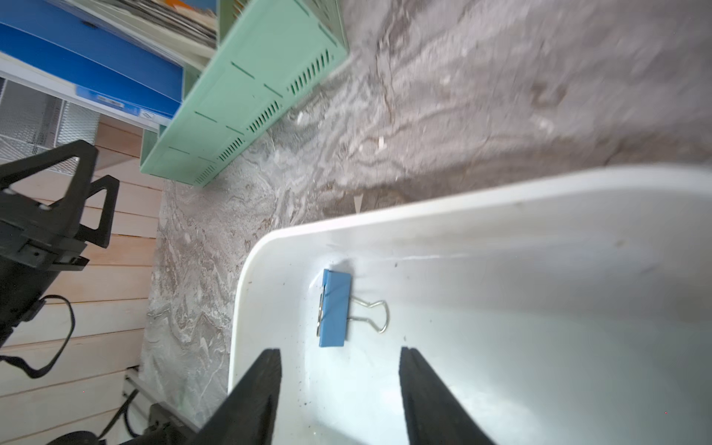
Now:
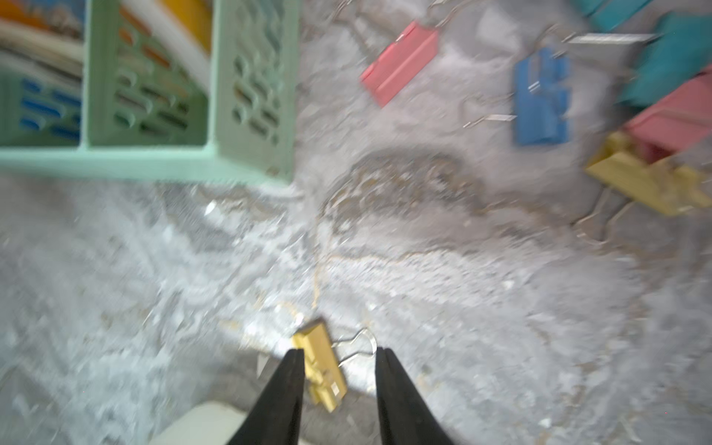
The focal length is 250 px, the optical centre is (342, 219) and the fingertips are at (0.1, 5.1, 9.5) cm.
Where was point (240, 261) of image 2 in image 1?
[325, 134]
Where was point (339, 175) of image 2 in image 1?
[383, 16]
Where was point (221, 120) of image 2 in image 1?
out of view
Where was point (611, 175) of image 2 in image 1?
out of view
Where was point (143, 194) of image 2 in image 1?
[261, 143]
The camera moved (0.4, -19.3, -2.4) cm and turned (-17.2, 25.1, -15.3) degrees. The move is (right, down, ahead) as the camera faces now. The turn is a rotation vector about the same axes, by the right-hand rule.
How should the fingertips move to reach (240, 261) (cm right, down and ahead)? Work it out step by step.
Same point in image 1: (325, 134)
Lens distortion: small
With the camera's turn undone = (325, 134) rotated by (17.2, -25.1, 15.3) degrees = (234, -1)
Disparity in y = -1 − 261 = -262 px
Pixels from centre = -1 − 219 = -220 px
Depth = (focal length × move down − pixels from centre × move ahead) ÷ disparity = (250 × (-19.3) − (-220) × (-2.4)) ÷ (-262) = (-4825 − 528) ÷ (-262) = -5353 ÷ (-262) = 20.4 cm
Right of the camera ≈ -8.3 cm
Down from the camera ≈ 3.2 cm
From the fingertips = (right, down, depth) − fingertips = (-8.3, 3.2, 20.4) − (0.1, 5.1, 9.5) = (-8.4, -1.9, 10.9) cm
Between the fingers? no
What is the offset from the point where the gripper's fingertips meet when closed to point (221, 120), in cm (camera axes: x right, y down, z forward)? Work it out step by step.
Same point in image 1: out of view, so can't triangulate
Estimated depth ≈ 12.1 cm
Right of the camera ≈ -5.8 cm
Down from the camera ≈ -4.5 cm
From the fingertips = (right, down, depth) − fingertips = (-5.8, -4.5, 12.1) − (0.1, 5.1, 9.5) = (-5.9, -9.6, 2.6) cm
Between the fingers? no
